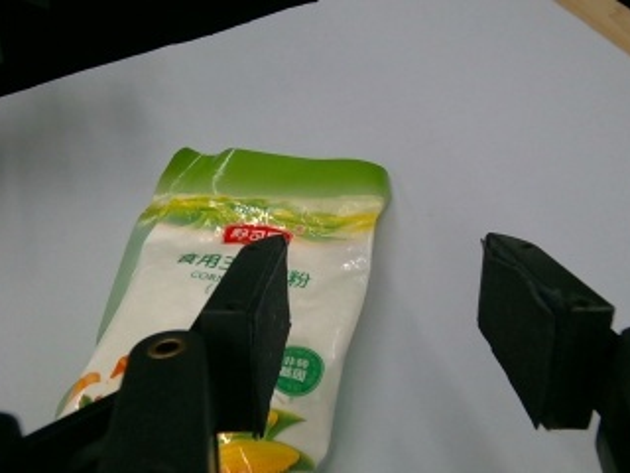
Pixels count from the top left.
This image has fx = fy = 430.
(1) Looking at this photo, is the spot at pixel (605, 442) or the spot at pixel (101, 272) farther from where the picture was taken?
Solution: The spot at pixel (101, 272).
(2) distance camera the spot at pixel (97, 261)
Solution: Around 27.6 centimeters.
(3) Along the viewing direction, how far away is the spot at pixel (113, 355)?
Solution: Around 19.3 centimeters.
